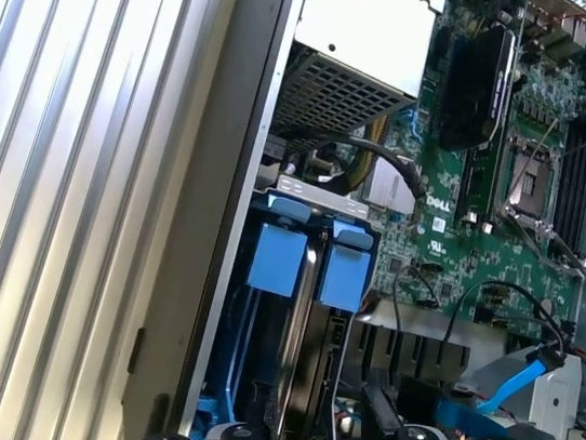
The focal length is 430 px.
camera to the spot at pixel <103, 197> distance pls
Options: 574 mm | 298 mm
298 mm
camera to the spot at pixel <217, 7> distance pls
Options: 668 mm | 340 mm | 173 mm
340 mm
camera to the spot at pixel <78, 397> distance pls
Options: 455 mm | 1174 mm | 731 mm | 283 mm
283 mm
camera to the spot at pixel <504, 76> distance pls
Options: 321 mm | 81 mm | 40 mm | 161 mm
321 mm
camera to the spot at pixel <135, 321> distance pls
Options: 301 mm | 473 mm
301 mm
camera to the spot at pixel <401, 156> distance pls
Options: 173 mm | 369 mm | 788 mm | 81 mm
369 mm
